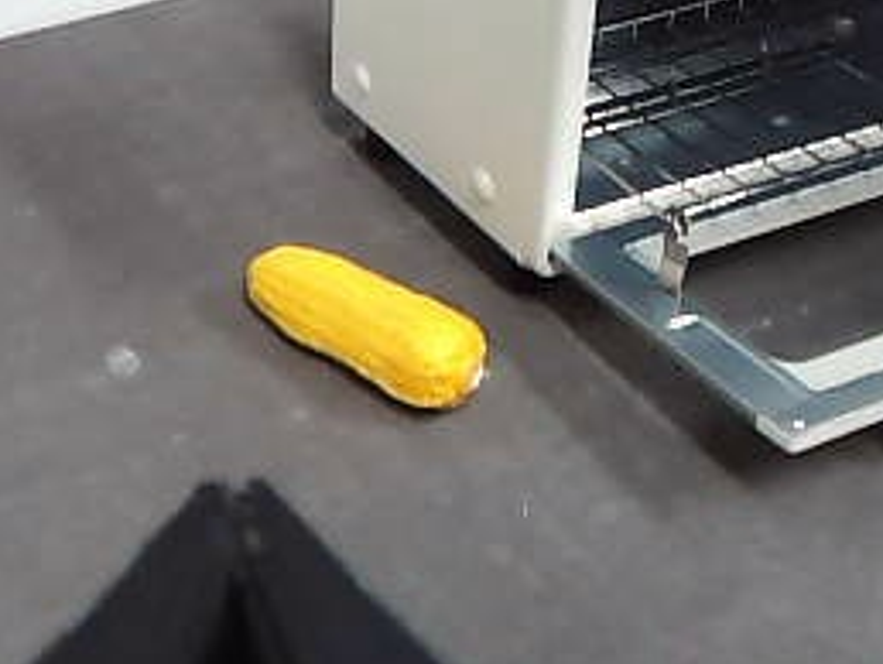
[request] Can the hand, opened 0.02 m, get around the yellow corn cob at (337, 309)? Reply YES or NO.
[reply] NO
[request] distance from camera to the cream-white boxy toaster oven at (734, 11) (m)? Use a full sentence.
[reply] The distance from the camera to the cream-white boxy toaster oven at (734, 11) is 0.890 m.
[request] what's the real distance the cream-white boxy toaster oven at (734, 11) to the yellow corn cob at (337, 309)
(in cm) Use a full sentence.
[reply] Between the cream-white boxy toaster oven at (734, 11) and the yellow corn cob at (337, 309), the distance is 34.7 cm.
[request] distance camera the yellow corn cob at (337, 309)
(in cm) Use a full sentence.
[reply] The yellow corn cob at (337, 309) is at a depth of 69.6 cm.
